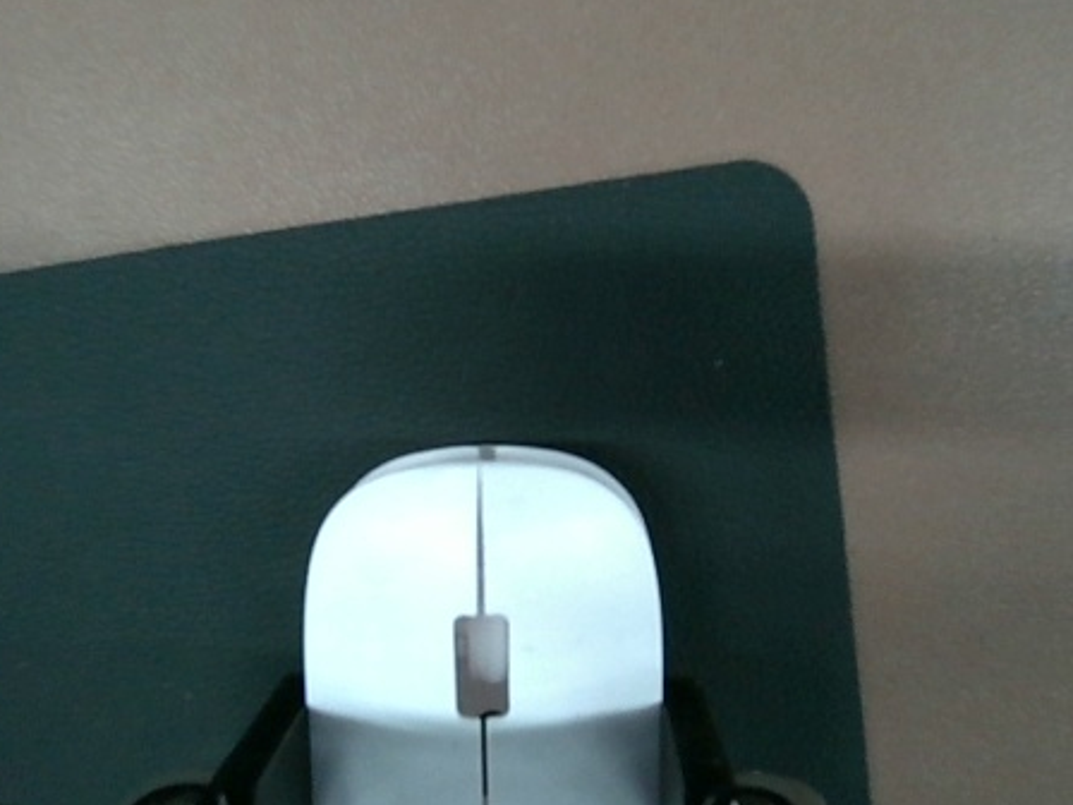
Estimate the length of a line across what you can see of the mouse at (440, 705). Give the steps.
True size ≈ 5.7 cm
Opposite edges: (308, 707), (660, 704)
Size in pixels = √((660 − 308)² + (707 − 704)²) = 352 px
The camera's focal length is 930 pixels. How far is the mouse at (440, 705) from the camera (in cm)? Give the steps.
Distance from the camera = focal length × true size ÷ size in pixels = 930 × 5.7 ÷ 352 = 15.1 cm
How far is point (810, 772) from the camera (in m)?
0.17
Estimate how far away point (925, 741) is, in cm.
16.6
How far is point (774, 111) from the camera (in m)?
0.15
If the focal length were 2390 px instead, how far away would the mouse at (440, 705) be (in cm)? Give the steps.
Distance from the camera = focal length × true size ÷ size in pixels = 2390 × 5.7 ÷ 352 = 38.7 cm
